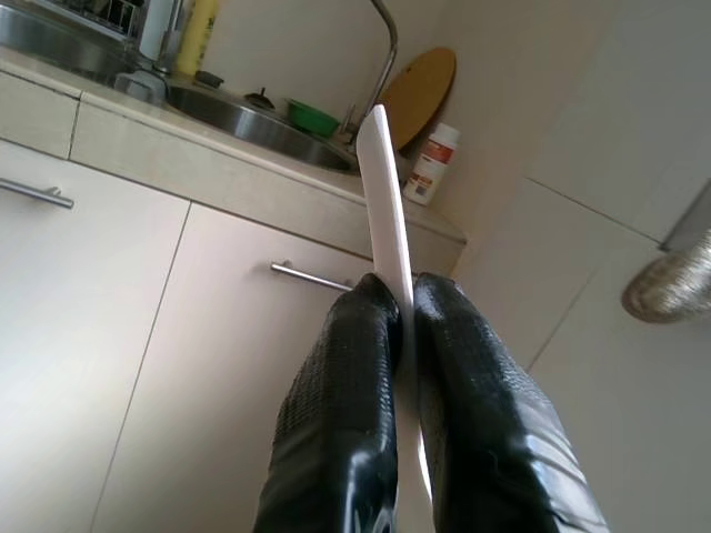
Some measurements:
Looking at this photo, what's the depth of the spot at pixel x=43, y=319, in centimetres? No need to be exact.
56 cm
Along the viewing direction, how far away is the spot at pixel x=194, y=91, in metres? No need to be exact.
0.86 m
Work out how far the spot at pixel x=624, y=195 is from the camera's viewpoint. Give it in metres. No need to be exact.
0.43 m
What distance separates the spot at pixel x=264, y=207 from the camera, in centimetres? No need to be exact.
56 cm
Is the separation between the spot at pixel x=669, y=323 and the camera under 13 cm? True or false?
False
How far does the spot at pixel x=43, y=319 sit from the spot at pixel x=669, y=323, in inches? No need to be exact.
26 in
